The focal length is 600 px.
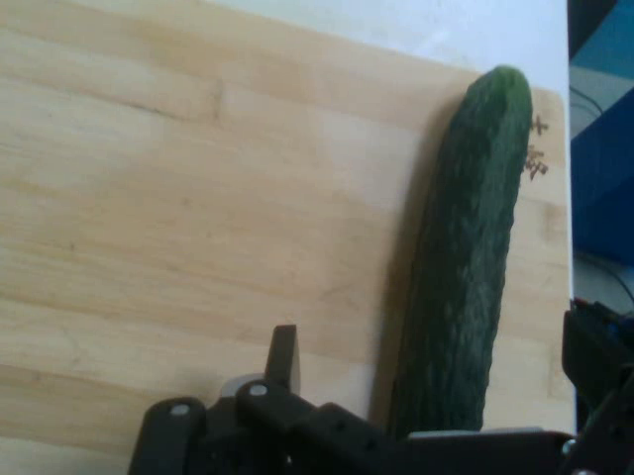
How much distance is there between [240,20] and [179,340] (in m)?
0.16

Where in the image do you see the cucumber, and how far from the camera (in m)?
[466,267], 0.237 m

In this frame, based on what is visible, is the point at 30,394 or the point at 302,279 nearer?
the point at 30,394

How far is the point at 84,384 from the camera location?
0.23 metres

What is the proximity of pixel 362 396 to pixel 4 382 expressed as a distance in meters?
0.14

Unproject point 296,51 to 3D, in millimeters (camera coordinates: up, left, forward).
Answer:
(93, 11, 301)

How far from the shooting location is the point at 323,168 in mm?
280

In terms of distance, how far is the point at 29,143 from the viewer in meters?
0.25

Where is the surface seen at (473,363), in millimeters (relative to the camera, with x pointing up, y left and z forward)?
(-47, -58, 224)

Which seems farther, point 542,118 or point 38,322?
point 542,118

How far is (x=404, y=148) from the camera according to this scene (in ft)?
0.97

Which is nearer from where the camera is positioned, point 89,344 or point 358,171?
point 89,344

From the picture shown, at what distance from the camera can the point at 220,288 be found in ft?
0.82

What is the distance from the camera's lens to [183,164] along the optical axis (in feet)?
0.87

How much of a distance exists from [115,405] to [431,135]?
19.0cm

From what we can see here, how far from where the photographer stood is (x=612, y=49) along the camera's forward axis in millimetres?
1077

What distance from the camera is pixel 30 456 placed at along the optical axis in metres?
0.21

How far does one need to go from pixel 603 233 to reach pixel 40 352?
0.87 metres
